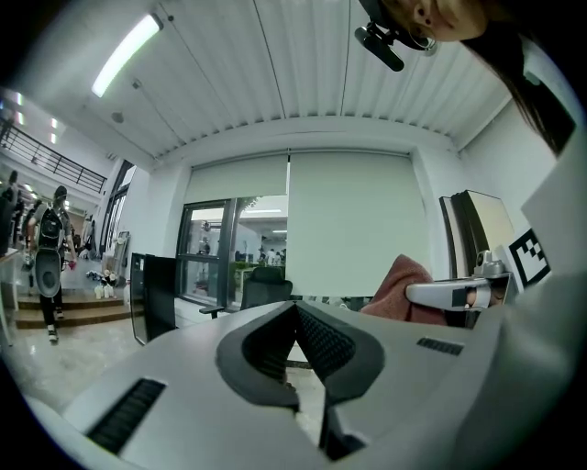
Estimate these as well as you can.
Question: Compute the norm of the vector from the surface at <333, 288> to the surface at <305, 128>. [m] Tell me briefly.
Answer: Roughly 1.96m.

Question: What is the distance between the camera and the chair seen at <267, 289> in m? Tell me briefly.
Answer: 1.34m from the camera.

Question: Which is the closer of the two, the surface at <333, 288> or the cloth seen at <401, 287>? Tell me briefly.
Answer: The cloth seen at <401, 287> is nearer.

